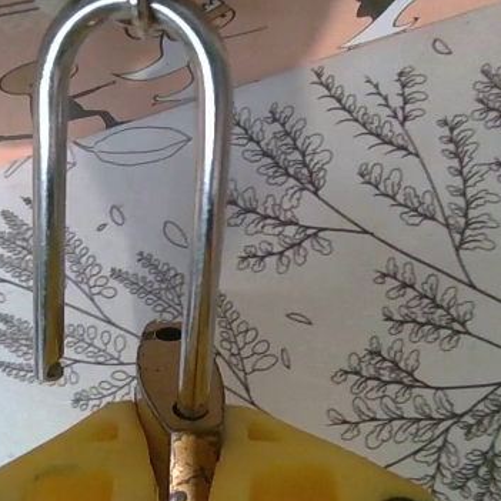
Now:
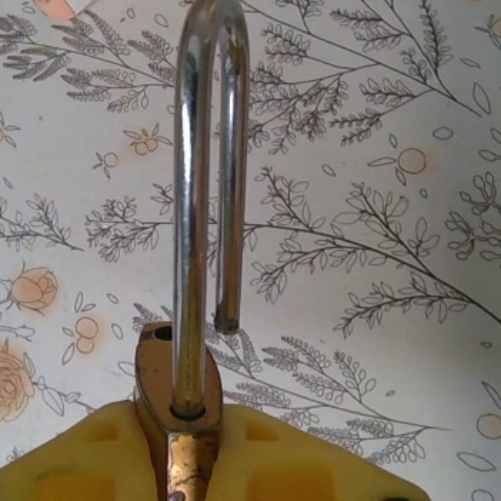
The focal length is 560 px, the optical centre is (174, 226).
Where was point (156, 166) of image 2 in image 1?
out of view
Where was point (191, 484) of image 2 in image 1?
moved
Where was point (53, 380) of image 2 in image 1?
out of view
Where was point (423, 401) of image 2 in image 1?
out of view
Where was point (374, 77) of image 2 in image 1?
out of view
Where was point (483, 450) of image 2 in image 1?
out of view
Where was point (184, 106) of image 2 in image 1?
moved
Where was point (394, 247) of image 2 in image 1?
out of view
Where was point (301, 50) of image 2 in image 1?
[457, 320]
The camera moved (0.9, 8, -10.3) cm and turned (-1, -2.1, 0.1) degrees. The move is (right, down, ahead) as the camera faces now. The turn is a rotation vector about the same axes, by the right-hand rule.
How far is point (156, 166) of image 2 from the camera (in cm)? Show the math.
Match in image 1: out of view, so can't triangulate
Depth by eye ≈ 21.0 cm
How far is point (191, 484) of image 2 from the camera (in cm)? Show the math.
Match in image 1: it moved, so can't triangulate
Depth by eye ≈ 8.0 cm
